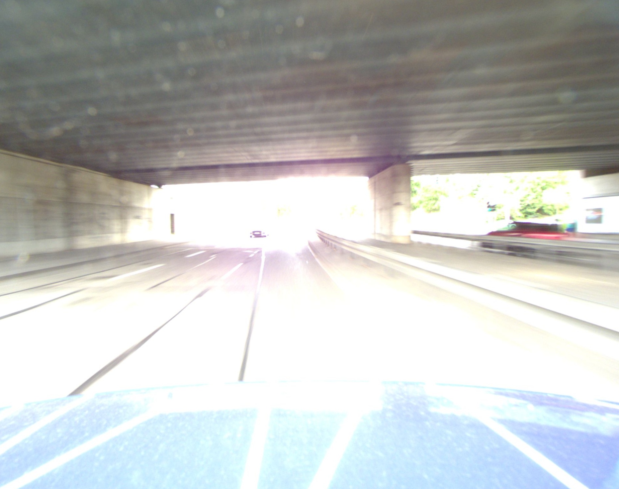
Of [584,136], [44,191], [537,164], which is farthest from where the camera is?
[537,164]

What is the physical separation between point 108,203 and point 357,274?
60.3 ft

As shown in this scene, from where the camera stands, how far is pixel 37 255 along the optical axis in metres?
13.4

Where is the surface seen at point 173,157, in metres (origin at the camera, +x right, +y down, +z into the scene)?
(-7.53, -4.73, 15.60)

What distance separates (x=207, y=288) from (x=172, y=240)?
779 inches

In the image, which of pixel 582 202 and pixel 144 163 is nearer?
pixel 144 163

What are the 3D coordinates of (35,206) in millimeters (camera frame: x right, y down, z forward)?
(-13391, -1825, 13209)

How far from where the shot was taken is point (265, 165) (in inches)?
789

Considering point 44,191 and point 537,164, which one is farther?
point 537,164

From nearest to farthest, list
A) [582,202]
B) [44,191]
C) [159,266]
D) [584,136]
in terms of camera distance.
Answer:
1. [159,266]
2. [44,191]
3. [584,136]
4. [582,202]

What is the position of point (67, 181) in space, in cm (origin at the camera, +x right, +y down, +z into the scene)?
(-1343, -344, 1514)

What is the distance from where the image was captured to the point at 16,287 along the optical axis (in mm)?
7960

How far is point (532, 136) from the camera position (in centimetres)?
1431

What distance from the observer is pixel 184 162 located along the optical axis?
54.9ft

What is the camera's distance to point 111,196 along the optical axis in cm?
1923

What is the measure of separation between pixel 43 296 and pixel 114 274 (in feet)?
10.7

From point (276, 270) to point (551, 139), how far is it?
46.0 feet

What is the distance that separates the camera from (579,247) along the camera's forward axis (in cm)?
947

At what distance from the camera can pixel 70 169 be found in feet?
50.4

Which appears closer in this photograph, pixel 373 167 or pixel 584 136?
pixel 584 136

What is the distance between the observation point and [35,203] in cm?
1320

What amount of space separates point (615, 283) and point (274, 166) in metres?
15.8

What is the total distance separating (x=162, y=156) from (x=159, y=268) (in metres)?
6.79
